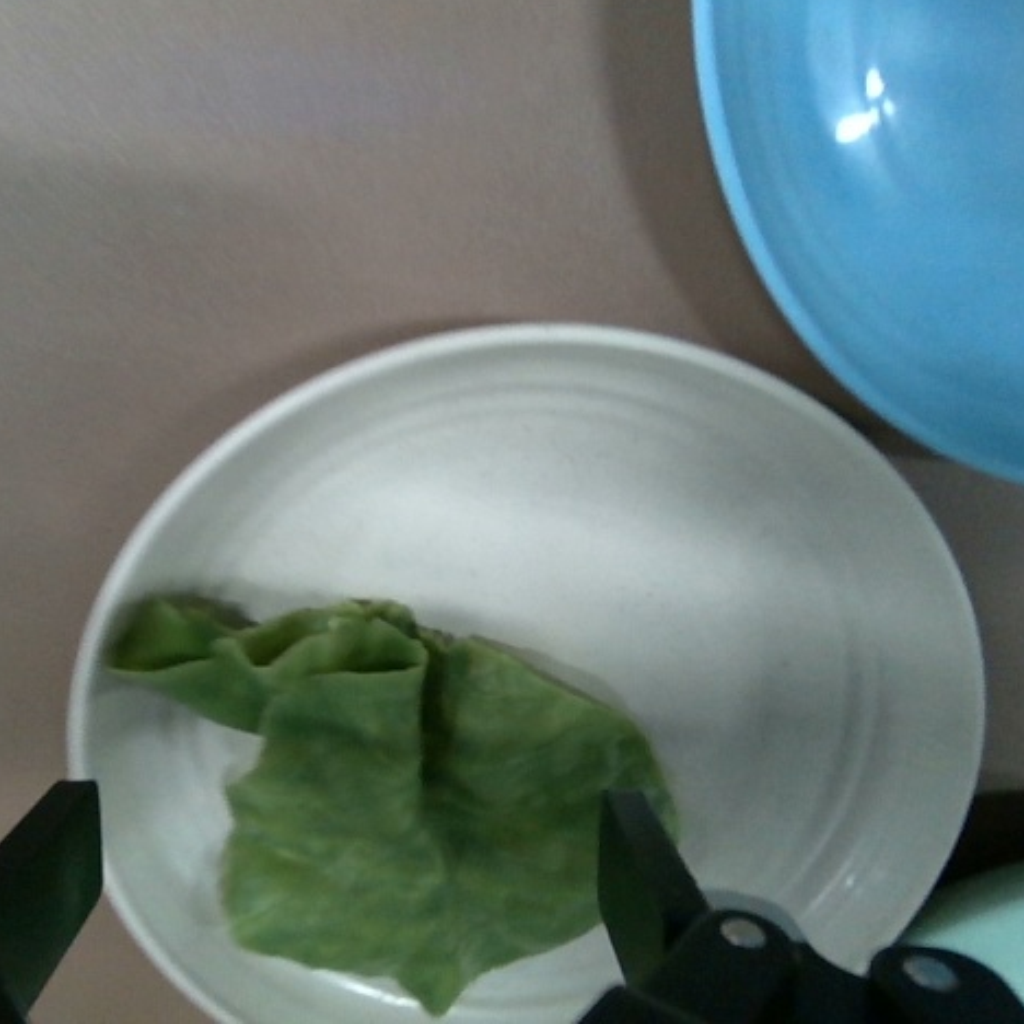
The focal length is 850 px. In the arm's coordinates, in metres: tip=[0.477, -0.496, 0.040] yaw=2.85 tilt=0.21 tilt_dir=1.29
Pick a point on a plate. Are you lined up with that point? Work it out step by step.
Plate: pixel (729, 565)
Going straight down, the gripper lands at: (358, 752)
Error right in the picture ≈ 0.085 m
Error up in the picture ≈ 0.038 m
Picture right, in the arm's axes = (cos(yaw), sin(yaw)) = (cos(2.85), sin(2.85)) = (-0.958, 0.287)
Picture up, in the arm's axes = (-sin(yaw), cos(yaw)) = (-0.287, -0.958)
Move = error right * picture right + error up * picture up = 0.085 * (-0.958, 0.287) + 0.038 * (-0.287, -0.958) = (-0.092, -0.012) m
Goal = tip + move = (0.477, -0.496) + (-0.092, -0.012) = (0.385, -0.508) m
Distance to move = sqrt((-0.092)^2 + (-0.012)^2) = 0.093 m
Lined up (within 0.02 m)? 0.093 >= 0.02, so no
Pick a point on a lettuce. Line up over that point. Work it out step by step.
Lettuce: pixel (399, 815)
Going straight down, the gripper lands at: (358, 752)
Error right in the picture ≈ 0.010 m
Error up in the picture ≈ -0.018 m
Picture right, in the arm's axes = (cos(yaw), sin(yaw)) = (cos(2.85), sin(2.85)) = (-0.958, 0.287)
Picture up, in the arm's axes = (-sin(yaw), cos(yaw)) = (-0.287, -0.958)
Move = error right * picture right + error up * picture up = 0.010 * (-0.958, 0.287) + (-0.018) * (-0.287, -0.958) = (-0.004, 0.020) m
Goal = tip + move = (0.477, -0.496) + (-0.004, 0.020) = (0.473, -0.476) m
Distance to move = sqrt((-0.004)^2 + 0.020^2) = 0.02040 m
Lined up before moving (within 0.02 m)? 0.02040 >= 0.02, so no
